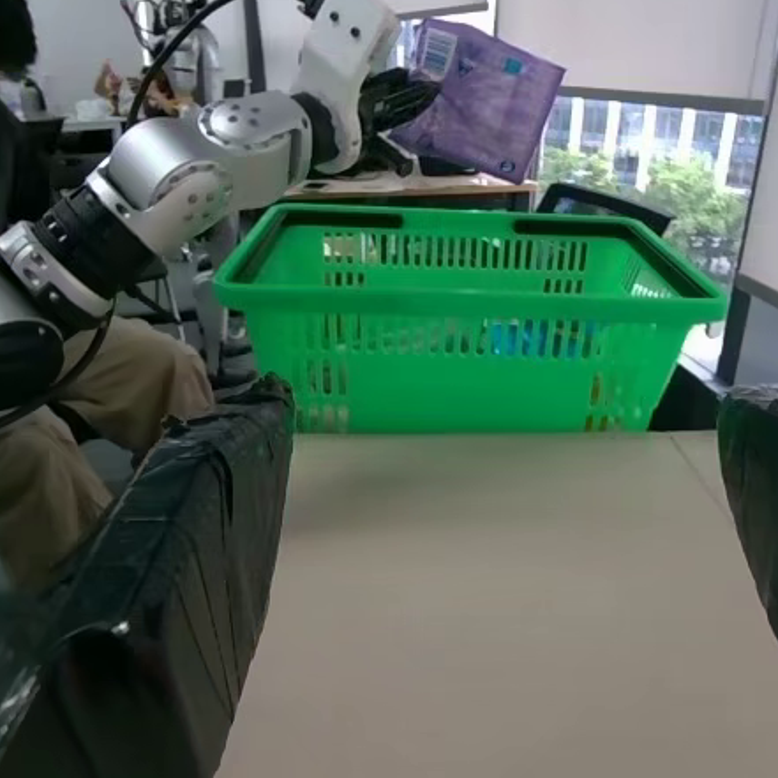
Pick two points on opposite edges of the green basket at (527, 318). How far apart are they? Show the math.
Physical span ~ 36.0 cm
Endpoints: (247, 318), (720, 318)
Span in pixels = 720 - 247 = 473 px
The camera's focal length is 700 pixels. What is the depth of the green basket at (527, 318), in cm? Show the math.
Distance from the camera = focal length * physical span / span in pixels = 700 * 36.0 / 473 = 53.3 cm
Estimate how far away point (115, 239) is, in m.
0.361
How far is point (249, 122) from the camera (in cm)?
38.0
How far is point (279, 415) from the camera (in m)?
0.092
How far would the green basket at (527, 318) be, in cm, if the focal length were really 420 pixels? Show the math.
Distance from the camera = focal length * physical span / span in pixels = 420 * 36.0 / 473 = 32.0 cm
